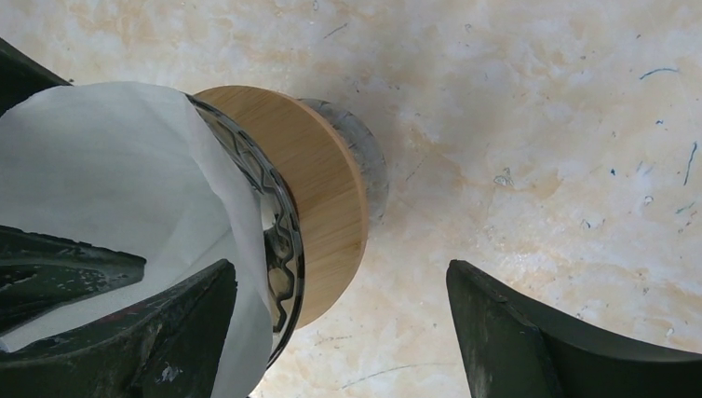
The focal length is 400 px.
What is the Euclidean distance between the collar at (327,185) and the filter at (100,171)?
a: 8 centimetres b: 5 centimetres
a
What is the distance between the camera and point (320,295)?
a: 11 centimetres b: 18 centimetres
b
From this vantage point, how far off is the filter at (100,171)?
a: 19 centimetres b: 13 centimetres
b
What distance separates point (642,169) from point (320,295)?
a: 41 centimetres b: 20 centimetres
b
distance camera the collar at (327,185)
a: 11 centimetres b: 17 centimetres c: 27 centimetres d: 7 centimetres
b
